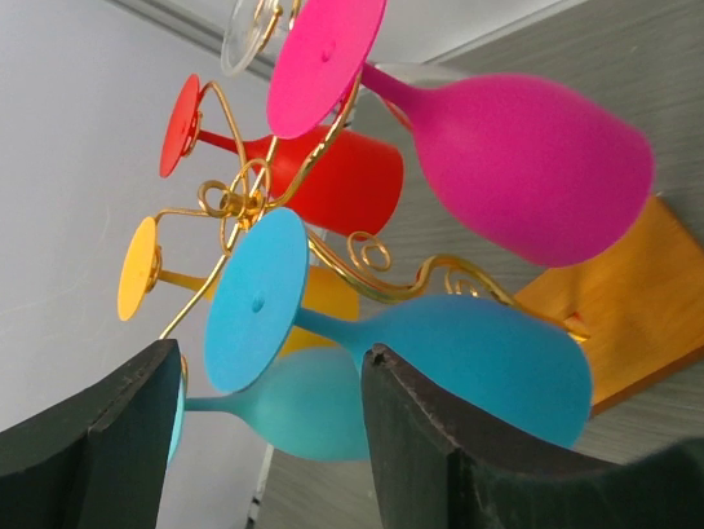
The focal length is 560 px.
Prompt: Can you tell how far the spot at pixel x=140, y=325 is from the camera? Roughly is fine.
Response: About 30 in.

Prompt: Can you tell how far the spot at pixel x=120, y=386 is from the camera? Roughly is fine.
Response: About 4 in.

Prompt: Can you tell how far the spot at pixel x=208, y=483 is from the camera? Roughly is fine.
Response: About 32 in.

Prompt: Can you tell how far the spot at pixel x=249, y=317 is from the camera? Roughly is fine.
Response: About 8 in.

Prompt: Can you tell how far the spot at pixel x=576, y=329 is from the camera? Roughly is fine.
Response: About 18 in.

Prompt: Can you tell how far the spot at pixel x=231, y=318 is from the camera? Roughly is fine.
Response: About 9 in.

